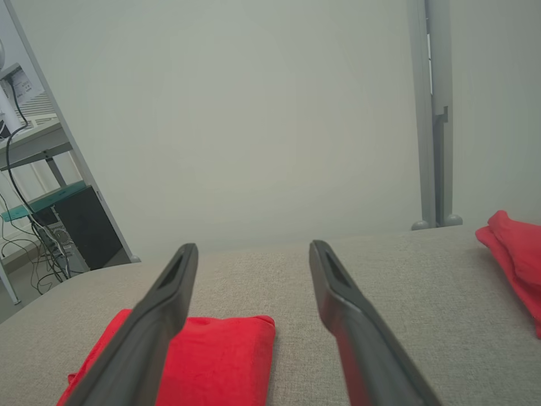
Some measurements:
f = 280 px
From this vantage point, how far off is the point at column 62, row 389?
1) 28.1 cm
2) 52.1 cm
1
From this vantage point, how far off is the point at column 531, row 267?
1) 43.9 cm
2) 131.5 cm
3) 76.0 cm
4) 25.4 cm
4
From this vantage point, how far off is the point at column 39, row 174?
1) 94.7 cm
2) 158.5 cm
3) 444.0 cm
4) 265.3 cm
4
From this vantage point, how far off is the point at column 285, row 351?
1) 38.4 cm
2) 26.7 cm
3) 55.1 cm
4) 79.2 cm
2
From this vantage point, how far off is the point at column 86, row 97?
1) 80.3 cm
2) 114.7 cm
1
